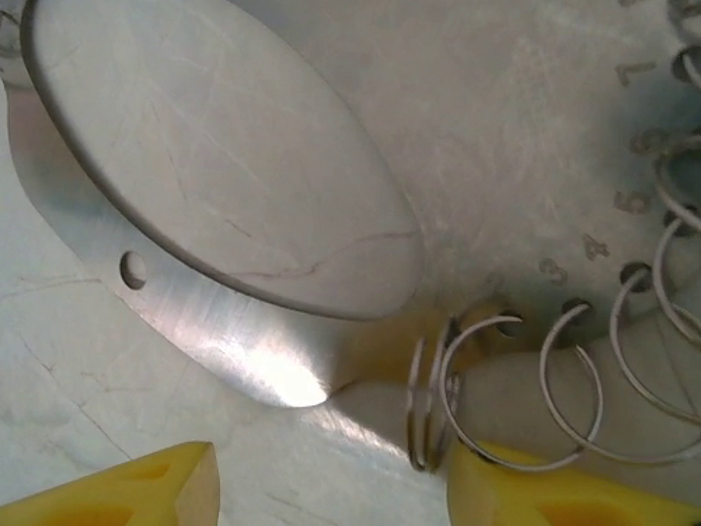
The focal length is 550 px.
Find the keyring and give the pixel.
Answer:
(544, 379)

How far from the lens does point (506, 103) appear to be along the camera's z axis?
8.2 cm

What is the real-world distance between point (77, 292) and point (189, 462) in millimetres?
77

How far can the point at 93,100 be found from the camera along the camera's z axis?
124mm

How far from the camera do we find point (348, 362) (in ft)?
0.334

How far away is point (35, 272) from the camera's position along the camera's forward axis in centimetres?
14.5

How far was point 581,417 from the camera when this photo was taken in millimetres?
84

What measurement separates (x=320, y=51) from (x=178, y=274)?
5.6 centimetres

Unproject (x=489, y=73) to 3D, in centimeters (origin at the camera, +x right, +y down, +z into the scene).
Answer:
(2.1, -2.8, 8.3)

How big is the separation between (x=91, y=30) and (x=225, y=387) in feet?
0.282

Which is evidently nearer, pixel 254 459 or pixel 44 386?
pixel 254 459

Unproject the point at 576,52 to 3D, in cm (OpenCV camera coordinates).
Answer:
(3.1, -2.9, 7.7)

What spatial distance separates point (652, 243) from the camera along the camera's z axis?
7.6 cm

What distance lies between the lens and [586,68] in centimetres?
7.7

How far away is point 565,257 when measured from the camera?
8.1 centimetres

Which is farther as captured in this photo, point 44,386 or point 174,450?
point 44,386

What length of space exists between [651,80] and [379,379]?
0.203 ft

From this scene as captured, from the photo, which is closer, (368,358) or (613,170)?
(613,170)
